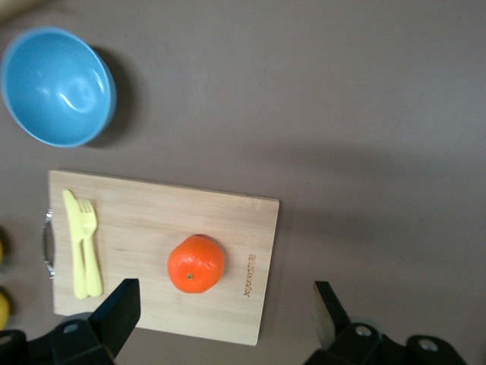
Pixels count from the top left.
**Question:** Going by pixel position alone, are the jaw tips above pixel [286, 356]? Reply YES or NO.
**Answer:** YES

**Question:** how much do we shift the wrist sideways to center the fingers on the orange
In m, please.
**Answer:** left 0.05 metres

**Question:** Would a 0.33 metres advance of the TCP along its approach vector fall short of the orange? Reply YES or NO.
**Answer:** NO

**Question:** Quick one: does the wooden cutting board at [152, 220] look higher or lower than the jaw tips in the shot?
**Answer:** higher

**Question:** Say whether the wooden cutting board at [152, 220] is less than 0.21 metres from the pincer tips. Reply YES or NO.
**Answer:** NO

